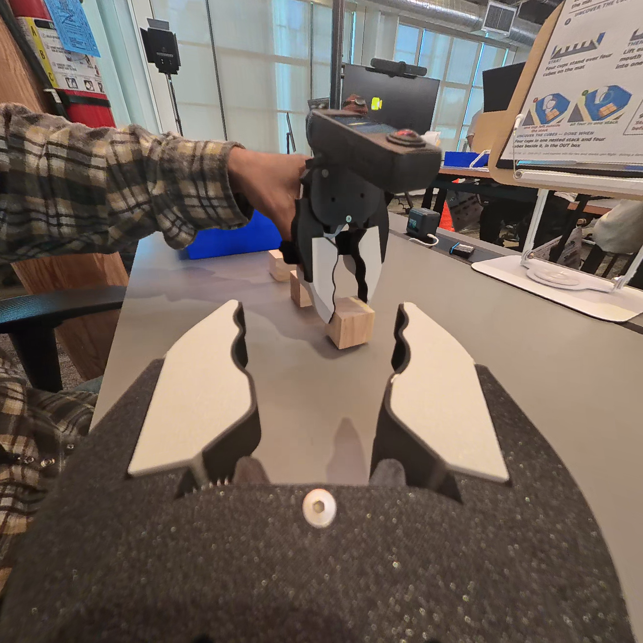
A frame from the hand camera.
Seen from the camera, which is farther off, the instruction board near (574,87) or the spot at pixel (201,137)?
spot at pixel (201,137)
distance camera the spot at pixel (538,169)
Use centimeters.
41.3
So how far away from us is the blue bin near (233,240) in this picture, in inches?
20.4
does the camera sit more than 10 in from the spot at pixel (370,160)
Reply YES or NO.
NO
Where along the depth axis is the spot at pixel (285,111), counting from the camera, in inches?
181.4
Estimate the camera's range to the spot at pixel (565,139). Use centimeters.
38.1
